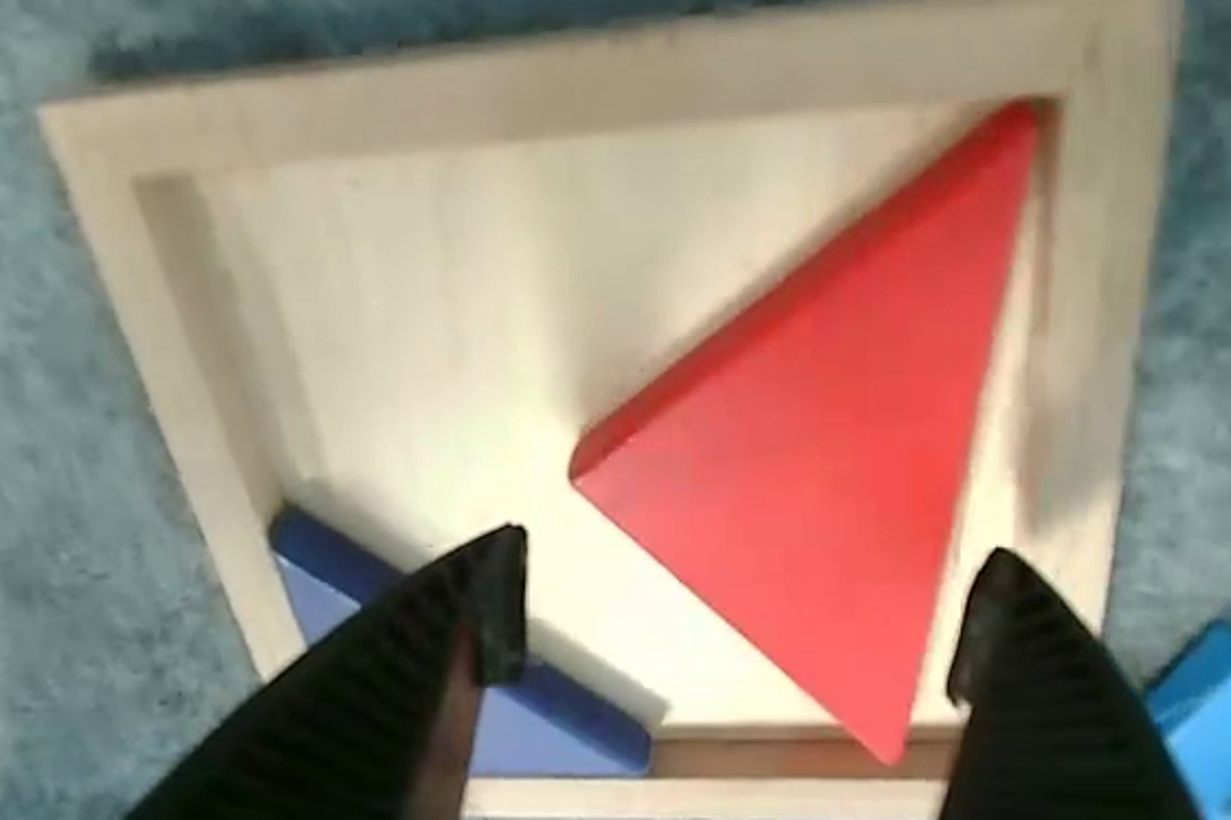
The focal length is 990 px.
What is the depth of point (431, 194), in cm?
11.8
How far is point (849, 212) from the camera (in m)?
0.114
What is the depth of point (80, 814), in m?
0.190
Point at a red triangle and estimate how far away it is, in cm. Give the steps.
Location: (818, 440)
Endpoints: (670, 368), (972, 436)
Size in pixels = √((972 - 670)² + (436 - 368)²) = 310 px
True size ≈ 3.7 cm
Distance = focal length · true size / size in pixels = 990 · 3.7 / 310 = 11.8 cm
